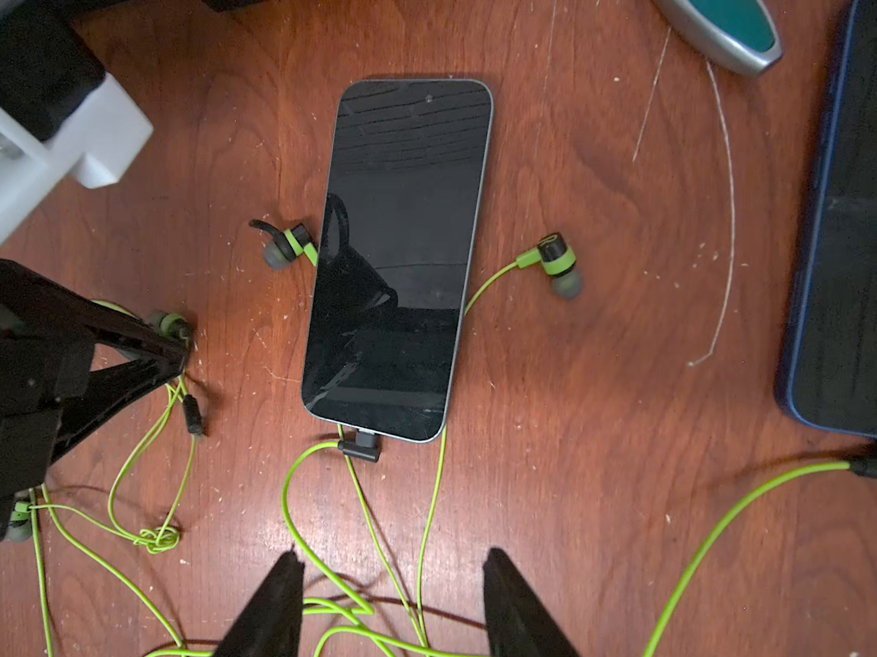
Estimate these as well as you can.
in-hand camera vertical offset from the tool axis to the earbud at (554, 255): Up 5 cm
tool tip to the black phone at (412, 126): 16 cm
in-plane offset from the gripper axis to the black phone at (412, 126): Right 1 cm and up 9 cm
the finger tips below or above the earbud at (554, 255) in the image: Below
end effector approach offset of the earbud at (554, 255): 9 cm
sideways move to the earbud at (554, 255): Right 6 cm
